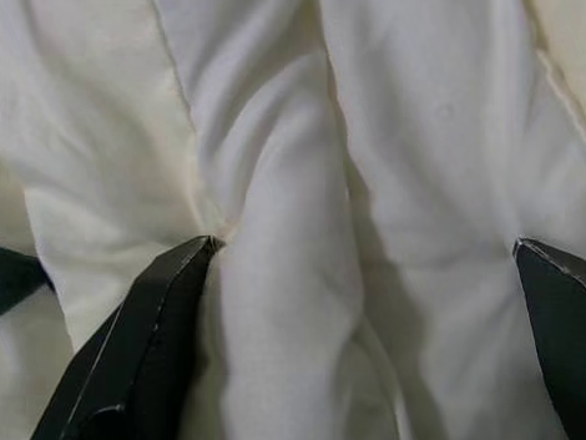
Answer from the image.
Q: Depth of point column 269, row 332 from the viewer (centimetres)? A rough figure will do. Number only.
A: 8
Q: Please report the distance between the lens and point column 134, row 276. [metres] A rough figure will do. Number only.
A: 0.11
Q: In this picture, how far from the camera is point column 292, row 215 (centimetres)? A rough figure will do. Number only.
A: 9
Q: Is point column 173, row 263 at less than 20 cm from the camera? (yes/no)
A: yes
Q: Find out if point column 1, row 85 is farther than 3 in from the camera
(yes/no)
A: yes
